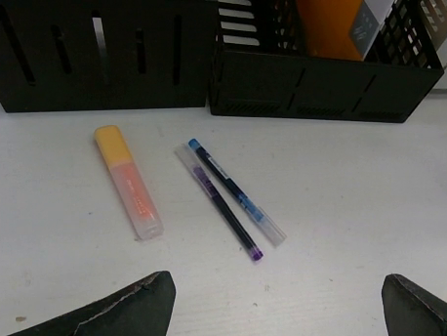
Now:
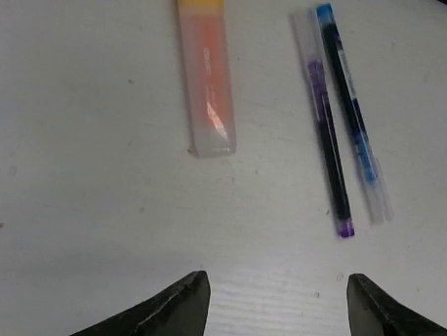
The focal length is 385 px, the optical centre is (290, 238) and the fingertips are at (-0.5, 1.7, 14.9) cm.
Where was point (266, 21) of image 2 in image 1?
[162, 159]
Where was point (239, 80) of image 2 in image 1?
[155, 192]
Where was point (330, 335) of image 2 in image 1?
[277, 331]
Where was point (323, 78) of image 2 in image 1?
[204, 173]
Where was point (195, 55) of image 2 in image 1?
[123, 185]
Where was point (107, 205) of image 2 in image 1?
[90, 286]
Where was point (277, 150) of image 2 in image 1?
[192, 222]
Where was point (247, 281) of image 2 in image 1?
[200, 309]
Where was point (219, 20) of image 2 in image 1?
[132, 164]
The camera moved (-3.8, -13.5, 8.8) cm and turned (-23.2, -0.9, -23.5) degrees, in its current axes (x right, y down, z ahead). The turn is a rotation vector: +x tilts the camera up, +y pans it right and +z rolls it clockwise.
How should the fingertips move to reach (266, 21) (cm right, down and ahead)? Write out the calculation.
Same point in image 1: (162, 159)
Lens distortion: small
Corrected for the turn = (162, 159) rotated by (23.2, 0.9, 23.5) degrees = (229, -82)
Shift in y = -82 - 21 = -103 px
Pixels from centre = -82 - 238 = -320 px
Depth = (focal length × move down - pixels from centre × move ahead) / shift = (385 × (-13.5) - (-320) × 8.8) / (-103) = (-5197.5 - (-2816)) / (-103) = -2381.5 / (-103) = 23.1 cm
Right of the camera ≈ -1.4 cm
Down from the camera ≈ -13.2 cm
From the fingertips = (right, down, depth) - fingertips = (-1.4, -13.2, 23.1) - (-0.5, 1.7, 14.9) = (-0.9, -14.9, 8.2) cm
Is that point where the fingertips would close? no
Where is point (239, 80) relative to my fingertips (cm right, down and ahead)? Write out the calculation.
Same point in image 1: (155, 192)
Lens distortion: small
Corrected for the turn = (155, 192) rotated by (23.2, 0.9, 23.5) degrees = (208, -41)
Shift in y = -41 - 80 = -121 px
Pixels from centre = -41 - 238 = -279 px
Depth = (focal length × move down - pixels from centre × move ahead) / shift = (385 × (-13.5) - (-279) × 8.8) / (-121) = (-5197.5 - (-2455.2)) / (-121) = -2742.3 / (-121) = 22.7 cm
Right of the camera = (x - centre x) × depth / focal length = (239 - 290) × 22.7 / 385 = -3.0 cm
Down from the camera = (y - centre y) × depth / focal length = (80 - 238) × 22.7 / 385 = -9.3 cm
From the fingertips = (right, down, depth) - fingertips = (-3.0, -9.3, 22.7) - (-0.5, 1.7, 14.9) = (-2.5, -11.0, 7.8) cm
Is that point where the fingertips would close? no
